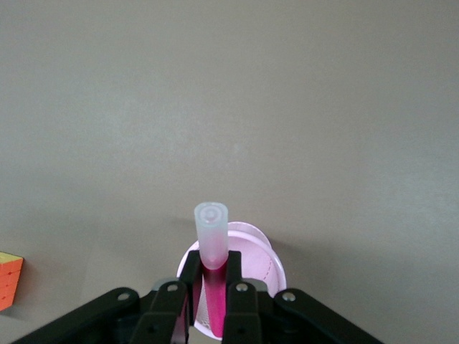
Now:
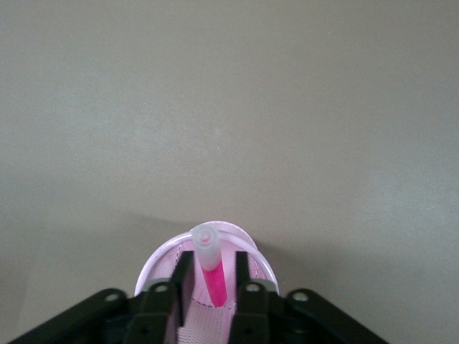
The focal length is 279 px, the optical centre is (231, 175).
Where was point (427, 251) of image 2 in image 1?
[417, 248]
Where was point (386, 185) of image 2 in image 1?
[382, 192]
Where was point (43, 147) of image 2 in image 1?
[95, 162]
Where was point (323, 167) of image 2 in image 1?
[326, 176]
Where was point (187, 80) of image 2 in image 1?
[211, 104]
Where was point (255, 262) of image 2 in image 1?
[269, 258]
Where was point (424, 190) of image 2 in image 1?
[415, 196]
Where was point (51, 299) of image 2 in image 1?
[104, 284]
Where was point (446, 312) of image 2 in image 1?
[433, 300]
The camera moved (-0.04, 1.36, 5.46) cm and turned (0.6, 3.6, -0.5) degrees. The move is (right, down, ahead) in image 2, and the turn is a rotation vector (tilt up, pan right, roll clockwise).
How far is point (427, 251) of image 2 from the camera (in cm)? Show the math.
Same point in image 1: (417, 248)
Lens distortion: small
With the camera's turn undone = (417, 248) rotated by (-0.6, -3.6, 0.5) degrees = (393, 250)
Shift in x = 393 - 427 = -34 px
Pixels from centre = 393 - 231 = 162 px
Depth = (focal length * move right - pixels from centre * move ahead) / shift = (279 * (-0.04) - 162 * 5.46) / (-34) = (-11.16 - 884.52) / (-34) = -895.68 / (-34) = 26.3 cm
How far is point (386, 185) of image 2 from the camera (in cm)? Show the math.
Same point in image 1: (382, 192)
Lens distortion: small
With the camera's turn undone = (382, 192) rotated by (-0.6, -3.6, 0.5) degrees = (360, 196)
Shift in x = 360 - 386 = -26 px
Pixels from centre = 360 - 231 = 129 px
Depth = (focal length * move right - pixels from centre * move ahead) / shift = (279 * (-0.04) - 129 * 5.46) / (-26) = (-11.16 - 704.34) / (-26) = -715.5 / (-26) = 27.5 cm
